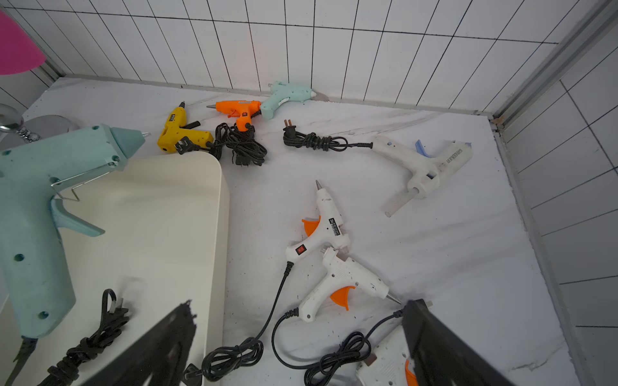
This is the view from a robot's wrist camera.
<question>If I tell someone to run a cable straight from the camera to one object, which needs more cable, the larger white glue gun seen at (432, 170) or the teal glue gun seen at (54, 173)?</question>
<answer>the larger white glue gun</answer>
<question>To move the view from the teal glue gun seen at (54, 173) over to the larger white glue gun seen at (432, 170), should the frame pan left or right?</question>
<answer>right</answer>
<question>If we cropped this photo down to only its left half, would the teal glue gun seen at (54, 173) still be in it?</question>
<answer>yes</answer>
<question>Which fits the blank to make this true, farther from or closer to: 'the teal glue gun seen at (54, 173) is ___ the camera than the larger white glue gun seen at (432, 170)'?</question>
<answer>closer to</answer>
